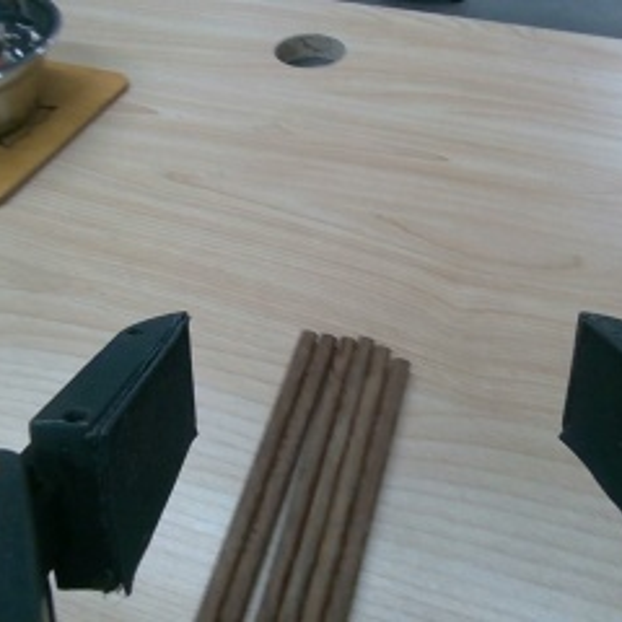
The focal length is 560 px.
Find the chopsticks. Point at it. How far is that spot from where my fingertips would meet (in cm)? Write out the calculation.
Where the fingertips would meet: pixel (376, 343), depth: about 11.2 cm
Chopsticks: pixel (309, 478), depth: about 18.9 cm
Ahead = object depth - fingertip depth = 18.9 - 11.2 = 7.7 cm
Right of the fingertips: about -1.6 cm
Down from the fingertips: about 5.0 cm
Straight-line distance = sqrt(ahead^2 + right^2 + down^2) = sqrt(7.7^2 + (-1.6)^2 + 5.0^2) = 9.3 cm
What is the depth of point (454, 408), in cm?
21.3
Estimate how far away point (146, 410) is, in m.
0.08
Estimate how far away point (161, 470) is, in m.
0.08
